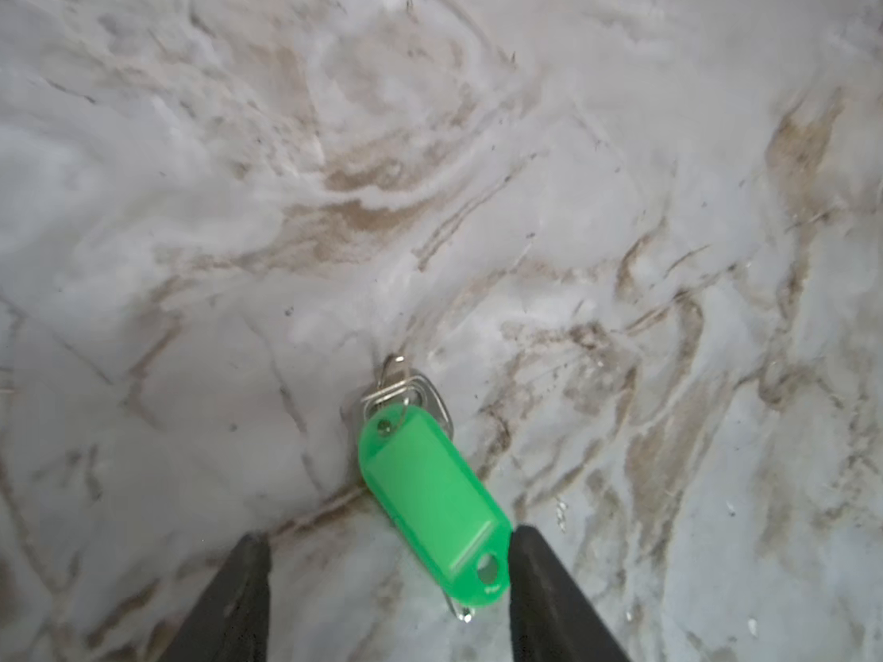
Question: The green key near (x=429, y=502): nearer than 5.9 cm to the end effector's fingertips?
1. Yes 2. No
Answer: 1.

